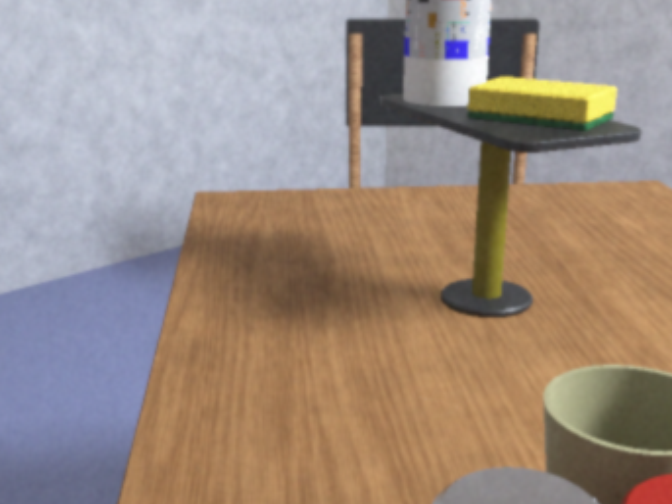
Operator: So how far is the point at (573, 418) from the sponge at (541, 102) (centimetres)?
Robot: 33.2 cm.
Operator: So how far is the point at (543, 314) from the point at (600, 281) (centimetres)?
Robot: 11.4 cm.
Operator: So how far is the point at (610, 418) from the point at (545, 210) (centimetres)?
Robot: 69.6 cm.
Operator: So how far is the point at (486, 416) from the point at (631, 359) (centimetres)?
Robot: 16.2 cm.
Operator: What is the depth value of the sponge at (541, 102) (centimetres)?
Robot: 70.1 cm.
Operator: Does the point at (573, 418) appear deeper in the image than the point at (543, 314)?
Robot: No.
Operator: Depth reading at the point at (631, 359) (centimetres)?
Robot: 71.0 cm.
